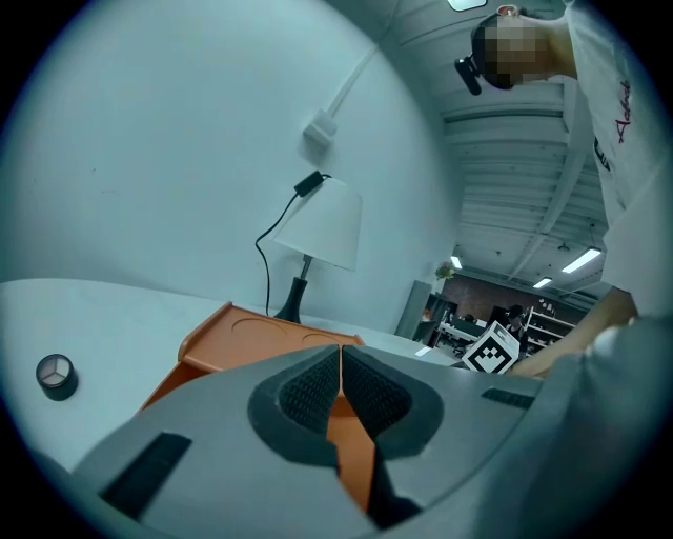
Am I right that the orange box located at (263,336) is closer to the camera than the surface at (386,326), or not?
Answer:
yep
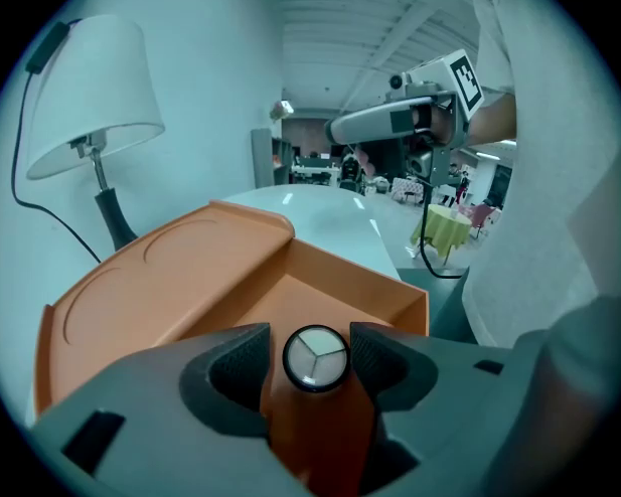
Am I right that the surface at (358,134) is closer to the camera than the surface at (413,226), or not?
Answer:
yep
